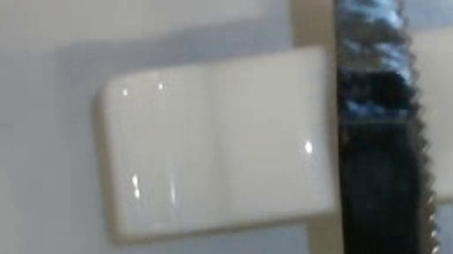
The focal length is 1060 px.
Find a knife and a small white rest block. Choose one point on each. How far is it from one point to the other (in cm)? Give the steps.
Knife: pixel (392, 247), depth: about 19.3 cm
Small white rest block: pixel (222, 145), depth: about 19.9 cm
Offset across the image: about 3.6 cm
Depth offset = 19.9 - 19.3 = 0.6 cm
Total distance = sqrt(offset across the image^2 + depth offset^2) = sqrt(3.6^2 + 0.6^2) = 3.6 cm
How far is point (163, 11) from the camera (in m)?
0.21
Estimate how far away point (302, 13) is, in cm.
21.1
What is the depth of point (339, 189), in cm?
19.8
